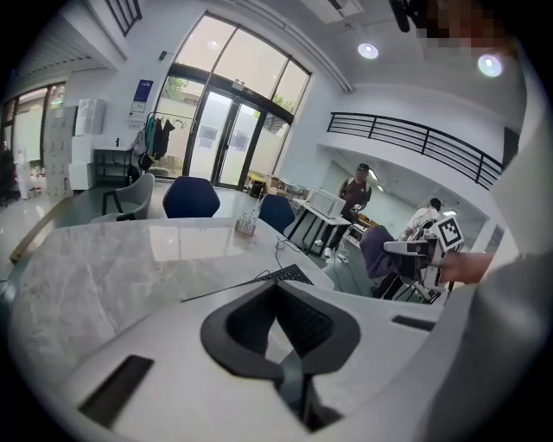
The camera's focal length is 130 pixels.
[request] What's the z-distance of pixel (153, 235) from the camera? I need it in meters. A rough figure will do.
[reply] 0.41 meters
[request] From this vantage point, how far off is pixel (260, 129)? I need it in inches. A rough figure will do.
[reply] 128 inches
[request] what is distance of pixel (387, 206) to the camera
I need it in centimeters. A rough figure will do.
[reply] 443 centimeters
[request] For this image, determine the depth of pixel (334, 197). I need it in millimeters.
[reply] 1448 millimeters
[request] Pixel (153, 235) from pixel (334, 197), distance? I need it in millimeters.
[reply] 1614 millimeters
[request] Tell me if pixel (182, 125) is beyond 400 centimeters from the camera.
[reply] nope
